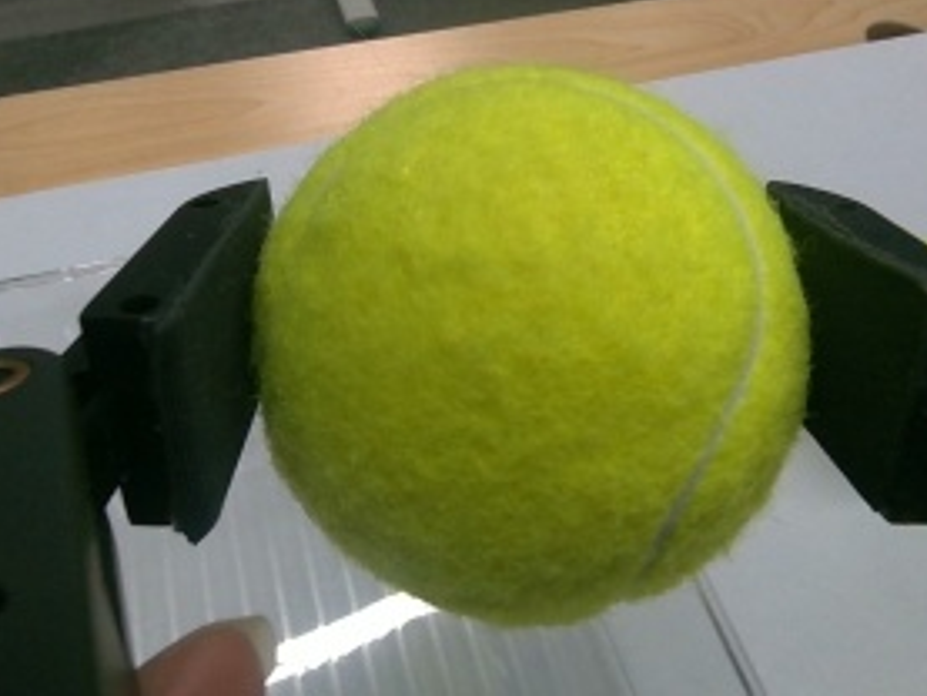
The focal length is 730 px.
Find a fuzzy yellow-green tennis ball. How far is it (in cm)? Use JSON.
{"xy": [533, 319], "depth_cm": 7.7}
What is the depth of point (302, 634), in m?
0.213
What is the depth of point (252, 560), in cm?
22.5
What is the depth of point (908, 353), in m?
0.080
